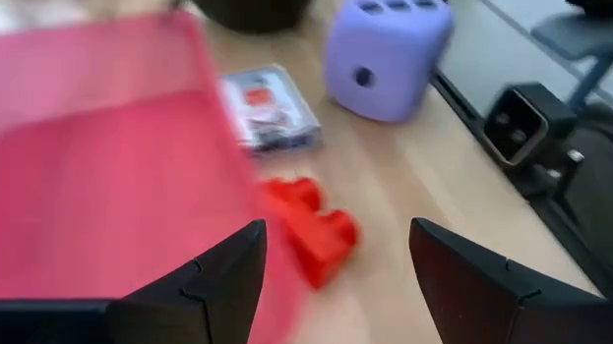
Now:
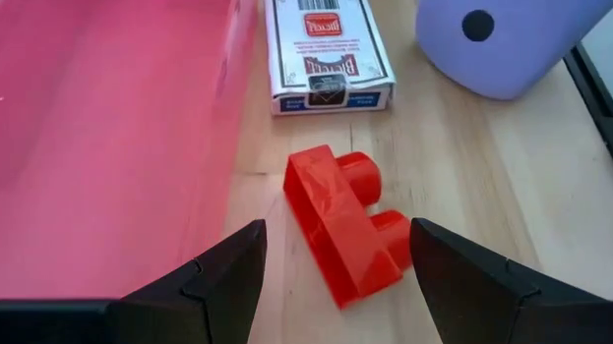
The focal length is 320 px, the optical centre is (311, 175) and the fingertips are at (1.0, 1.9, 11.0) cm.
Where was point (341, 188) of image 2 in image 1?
[294, 202]
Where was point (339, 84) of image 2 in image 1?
[281, 135]
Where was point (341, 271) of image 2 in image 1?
[310, 260]
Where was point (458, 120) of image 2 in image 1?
[370, 142]
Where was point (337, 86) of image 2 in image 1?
[279, 137]
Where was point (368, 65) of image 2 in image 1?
[299, 118]
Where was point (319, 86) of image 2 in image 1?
[266, 139]
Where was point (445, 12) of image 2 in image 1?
[342, 73]
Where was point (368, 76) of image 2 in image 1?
[301, 125]
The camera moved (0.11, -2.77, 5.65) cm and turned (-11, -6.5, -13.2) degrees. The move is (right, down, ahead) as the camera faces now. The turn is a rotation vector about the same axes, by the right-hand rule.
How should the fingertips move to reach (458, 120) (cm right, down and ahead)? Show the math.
Same point in image 1: (370, 142)
Lens distortion: small
Without the rotation = (370, 142) rotated by (11, 6.5, 13.2) degrees = (425, 96)
Disparity in x = 425 − 458 = -33 px
Pixels from centre = 425 − 311 = 114 px
Depth = (focal length × move right − pixels from centre × move ahead) ÷ disparity = (320 × 0.11 − 114 × 5.65) ÷ (-33) = (35.2 − 644.1) ÷ (-33) = -608.9 ÷ (-33) = 18.5 cm
Right of the camera = (x − centre x) × depth ÷ focal length = (458 − 311) × 18.5 ÷ 320 = 8.5 cm
Down from the camera = (y − centre y) × depth ÷ focal length = (120 − 175) × 18.5 ÷ 320 = -3.2 cm
From the fingertips = (right, down, depth) − fingertips = (8.5, -3.2, 18.5) − (1.0, 1.9, 11.0) = (7.5, -5.1, 7.5) cm
Between the fingers? no
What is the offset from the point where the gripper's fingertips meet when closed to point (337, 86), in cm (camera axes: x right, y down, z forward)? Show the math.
Same point in image 1: (279, 137)
Lens distortion: small, but the point shifts too little to triangulate reliably
Estimated depth ≈ 16.9 cm
Right of the camera = (x − centre x) × depth ÷ focal length = (337 − 311) × 16.9 ÷ 320 = 1.4 cm
Down from the camera = (y − centre y) × depth ÷ focal length = (86 − 175) × 16.9 ÷ 320 = -4.7 cm
From the fingertips = (right, down, depth) − fingertips = (1.4, -4.7, 16.9) − (1.0, 1.9, 11.0) = (0.4, -6.6, 5.9) cm
Between the fingers? no
